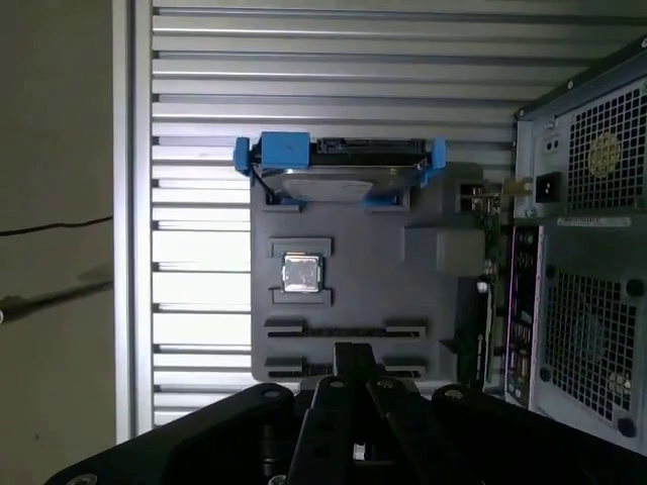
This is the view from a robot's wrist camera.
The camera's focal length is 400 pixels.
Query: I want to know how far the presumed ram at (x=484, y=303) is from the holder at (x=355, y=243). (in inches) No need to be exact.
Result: It comes to 5 in.
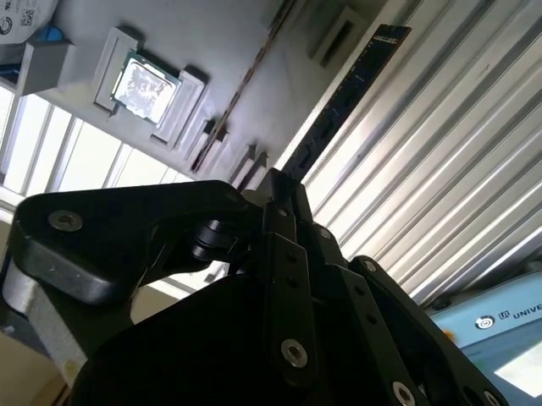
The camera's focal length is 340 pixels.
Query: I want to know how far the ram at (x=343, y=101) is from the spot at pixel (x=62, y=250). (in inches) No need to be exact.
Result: It comes to 5 in.
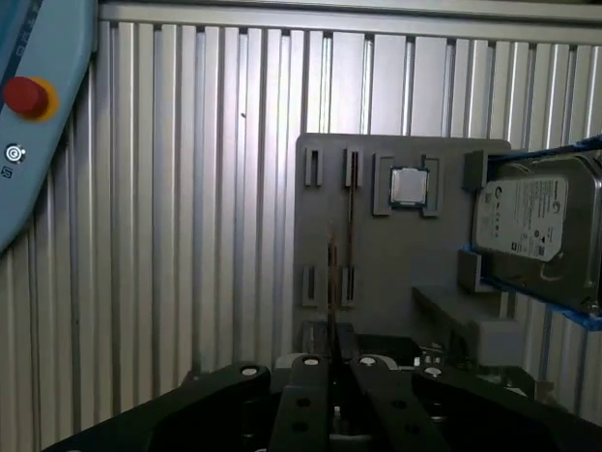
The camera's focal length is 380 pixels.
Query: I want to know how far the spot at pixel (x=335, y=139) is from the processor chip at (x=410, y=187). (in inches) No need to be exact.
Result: It comes to 3 in.
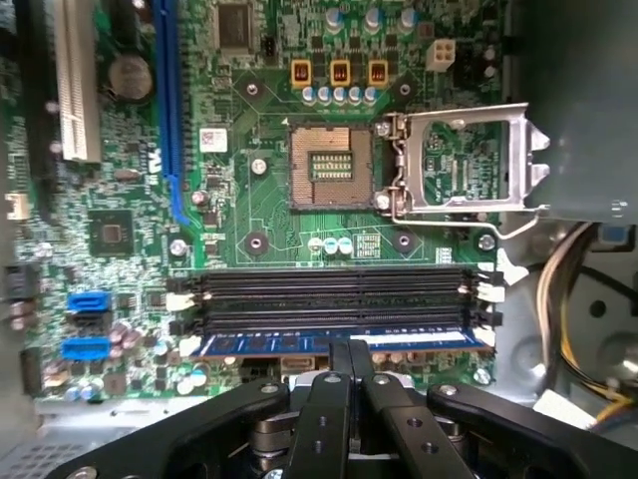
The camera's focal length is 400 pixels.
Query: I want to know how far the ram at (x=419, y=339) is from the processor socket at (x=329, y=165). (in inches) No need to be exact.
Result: It comes to 4 in.
